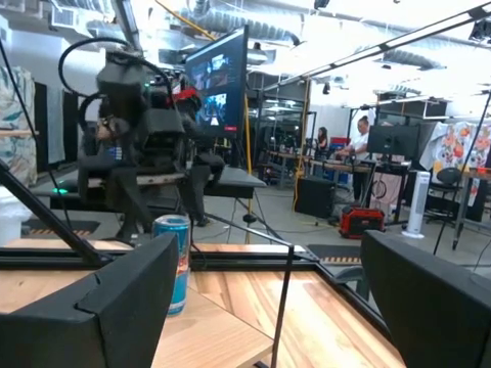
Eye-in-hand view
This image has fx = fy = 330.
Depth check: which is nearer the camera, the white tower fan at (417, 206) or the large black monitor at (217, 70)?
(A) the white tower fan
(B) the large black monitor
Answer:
B
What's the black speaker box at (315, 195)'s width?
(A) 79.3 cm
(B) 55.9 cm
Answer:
B
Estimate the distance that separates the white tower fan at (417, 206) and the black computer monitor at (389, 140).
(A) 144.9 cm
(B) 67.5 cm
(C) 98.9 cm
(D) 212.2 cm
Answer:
C
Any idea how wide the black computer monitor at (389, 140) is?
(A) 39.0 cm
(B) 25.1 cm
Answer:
A
